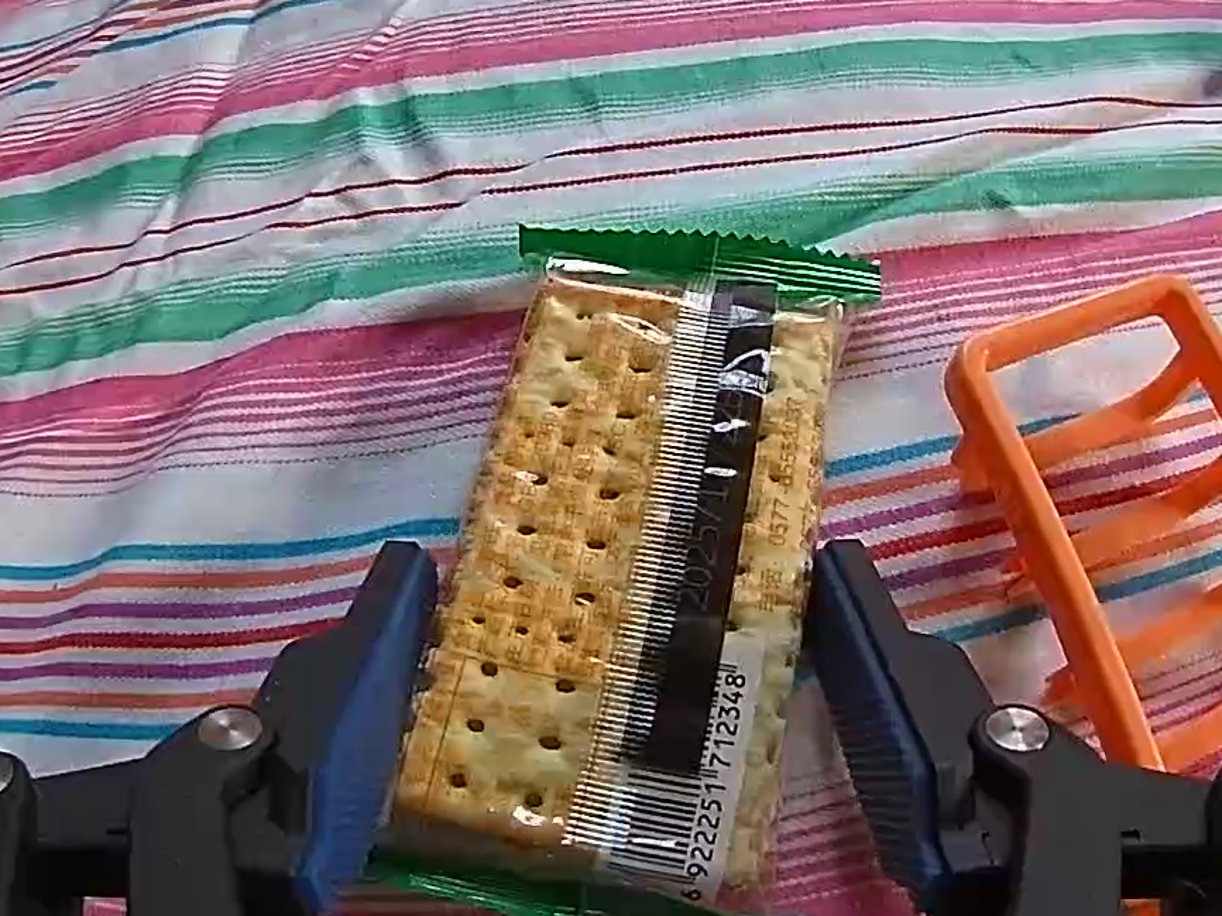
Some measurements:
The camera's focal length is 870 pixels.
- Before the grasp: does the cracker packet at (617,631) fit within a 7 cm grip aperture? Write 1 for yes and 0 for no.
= 1
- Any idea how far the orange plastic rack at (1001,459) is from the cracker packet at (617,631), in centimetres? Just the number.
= 5.5
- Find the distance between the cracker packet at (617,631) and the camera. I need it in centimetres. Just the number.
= 10.2
